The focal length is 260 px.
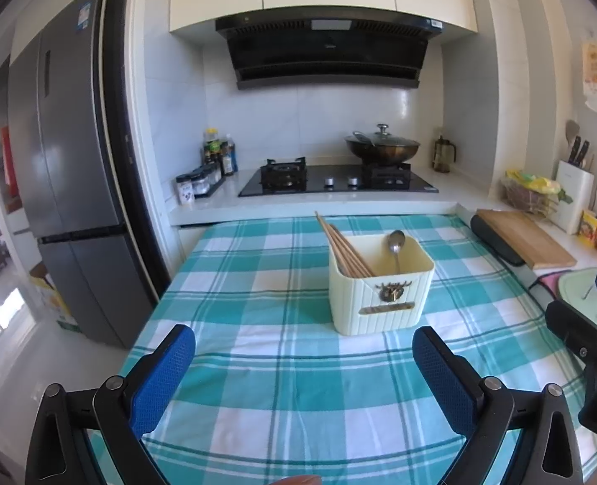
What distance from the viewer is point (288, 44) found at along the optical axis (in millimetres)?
868

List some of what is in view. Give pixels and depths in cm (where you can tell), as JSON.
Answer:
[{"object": "holder", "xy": [383, 289], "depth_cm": 36.0}, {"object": "worktop", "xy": [288, 379], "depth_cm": 34.6}, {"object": "spoon", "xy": [396, 245], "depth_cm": 45.6}, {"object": "tall grey steel refrigerator", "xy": [71, 178]}]

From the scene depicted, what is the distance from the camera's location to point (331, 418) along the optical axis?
283 millimetres

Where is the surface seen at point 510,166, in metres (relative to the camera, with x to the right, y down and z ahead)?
(0.869, -0.327, 0.766)

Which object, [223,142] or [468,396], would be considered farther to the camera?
[223,142]

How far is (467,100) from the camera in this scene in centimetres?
86.4

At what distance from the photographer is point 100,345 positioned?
1.21 meters

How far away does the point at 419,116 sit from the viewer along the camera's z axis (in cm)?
114.8

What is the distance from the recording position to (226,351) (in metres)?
0.39

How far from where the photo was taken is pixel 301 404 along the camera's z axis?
30.7cm

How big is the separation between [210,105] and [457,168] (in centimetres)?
129.3

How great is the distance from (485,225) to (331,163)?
2.847 ft

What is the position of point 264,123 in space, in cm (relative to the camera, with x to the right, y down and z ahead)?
(-17.6, -60.6, 121.5)

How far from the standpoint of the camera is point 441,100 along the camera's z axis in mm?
1090

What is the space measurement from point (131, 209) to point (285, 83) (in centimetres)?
85.1

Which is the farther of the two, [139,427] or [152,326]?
[152,326]

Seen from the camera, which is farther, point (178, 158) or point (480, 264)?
point (178, 158)

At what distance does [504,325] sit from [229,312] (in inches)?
21.66
